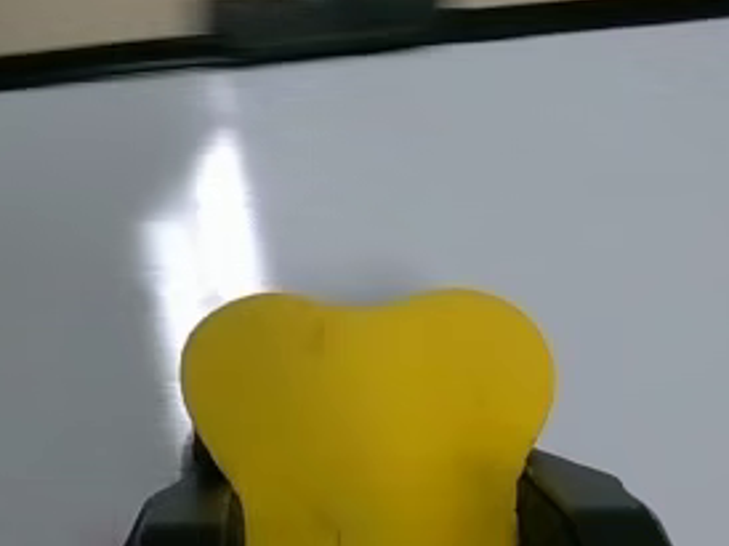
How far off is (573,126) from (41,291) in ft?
0.228

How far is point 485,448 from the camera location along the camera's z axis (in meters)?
0.096

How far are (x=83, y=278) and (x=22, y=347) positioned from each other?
11mm

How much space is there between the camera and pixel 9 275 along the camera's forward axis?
0.119 m

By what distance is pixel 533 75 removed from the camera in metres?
0.141

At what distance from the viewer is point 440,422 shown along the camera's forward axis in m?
0.096

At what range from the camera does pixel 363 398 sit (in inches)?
3.76

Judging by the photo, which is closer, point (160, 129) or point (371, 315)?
point (371, 315)

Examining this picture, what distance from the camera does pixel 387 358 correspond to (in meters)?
0.098

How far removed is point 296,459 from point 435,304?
20 mm

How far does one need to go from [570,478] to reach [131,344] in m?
0.053

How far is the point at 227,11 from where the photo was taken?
0.135 metres

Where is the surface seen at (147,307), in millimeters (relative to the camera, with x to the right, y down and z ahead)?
(-25, 4, 122)

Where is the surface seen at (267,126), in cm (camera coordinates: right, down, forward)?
(-1.2, -1.8, 13.3)

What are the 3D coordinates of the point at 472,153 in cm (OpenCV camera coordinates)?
(1.3, -1.5, 13.6)

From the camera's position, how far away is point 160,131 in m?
0.131

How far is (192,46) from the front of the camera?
134 mm

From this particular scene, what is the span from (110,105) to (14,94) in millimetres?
12

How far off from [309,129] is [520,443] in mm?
55

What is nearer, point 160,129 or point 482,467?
point 482,467
